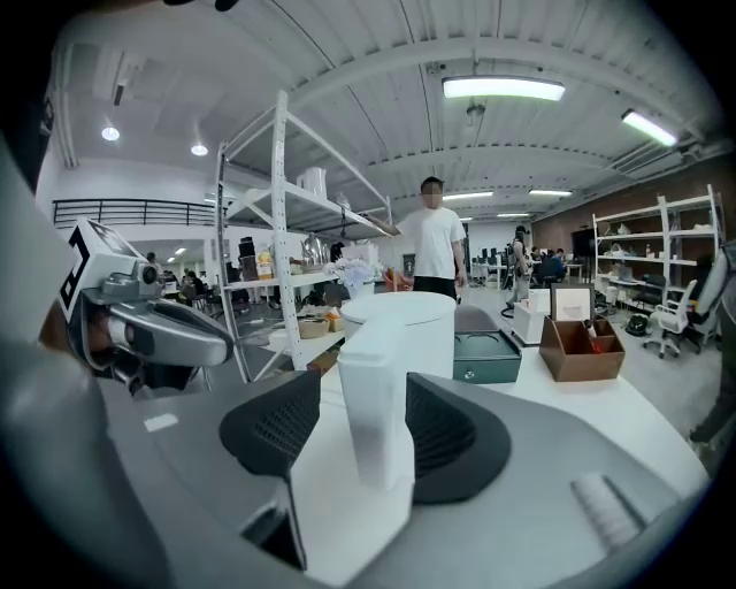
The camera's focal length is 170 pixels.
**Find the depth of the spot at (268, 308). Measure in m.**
3.81 metres.

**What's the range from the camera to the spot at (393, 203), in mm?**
4895 millimetres.

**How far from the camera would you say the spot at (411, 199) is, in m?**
4.75 metres.

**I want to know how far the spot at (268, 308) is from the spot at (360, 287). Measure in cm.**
408 centimetres.

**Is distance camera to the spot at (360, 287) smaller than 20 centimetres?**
No.

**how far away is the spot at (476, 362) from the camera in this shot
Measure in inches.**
13 inches.

